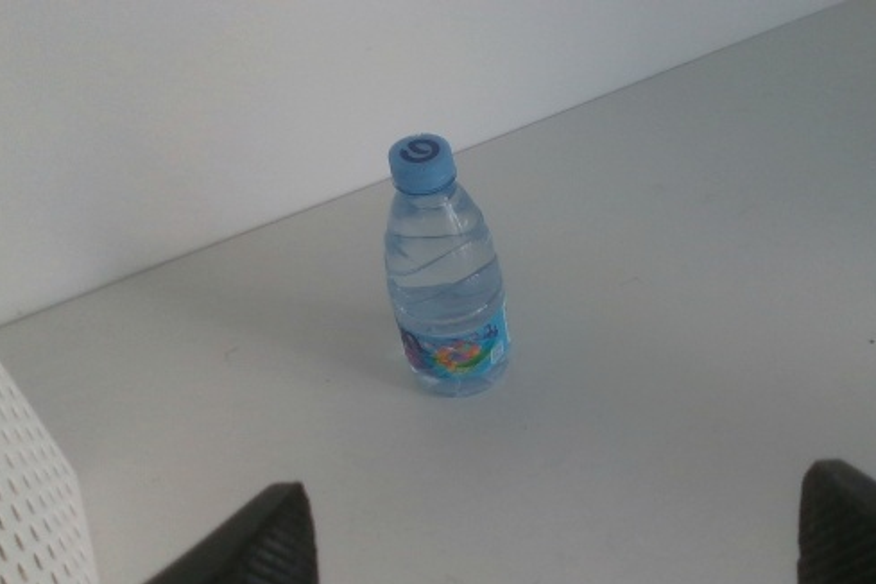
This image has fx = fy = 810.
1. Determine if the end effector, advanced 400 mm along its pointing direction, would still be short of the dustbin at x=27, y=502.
no
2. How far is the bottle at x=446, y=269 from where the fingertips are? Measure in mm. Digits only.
303
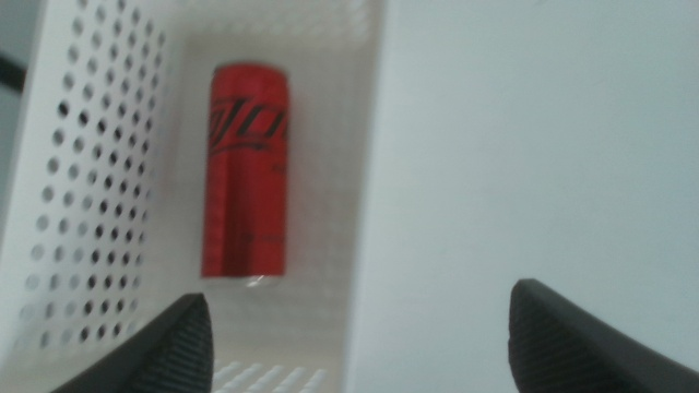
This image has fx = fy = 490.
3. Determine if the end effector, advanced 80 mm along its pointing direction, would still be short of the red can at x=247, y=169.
yes
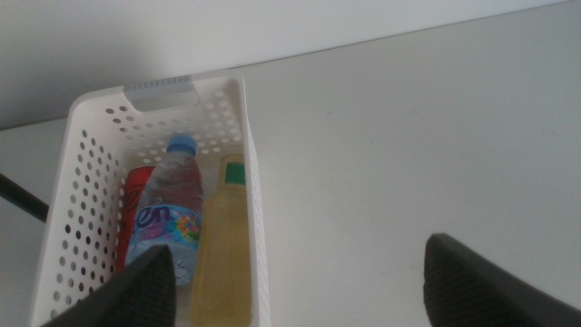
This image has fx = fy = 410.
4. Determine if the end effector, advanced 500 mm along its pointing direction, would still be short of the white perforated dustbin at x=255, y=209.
no
